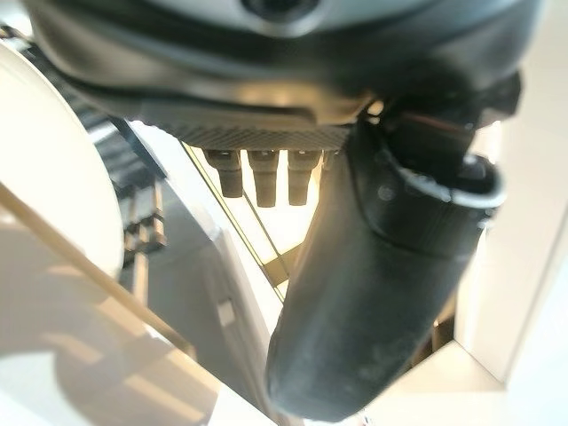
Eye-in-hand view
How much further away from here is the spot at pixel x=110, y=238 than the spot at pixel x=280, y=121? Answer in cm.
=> 18.2 cm
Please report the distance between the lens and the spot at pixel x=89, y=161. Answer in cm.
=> 22.6 cm
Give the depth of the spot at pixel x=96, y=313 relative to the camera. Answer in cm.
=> 7.9 cm
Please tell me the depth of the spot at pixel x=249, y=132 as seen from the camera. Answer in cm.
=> 7.0 cm
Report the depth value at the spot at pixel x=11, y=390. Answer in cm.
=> 6.0 cm
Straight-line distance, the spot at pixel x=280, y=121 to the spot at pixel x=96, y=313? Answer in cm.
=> 7.5 cm
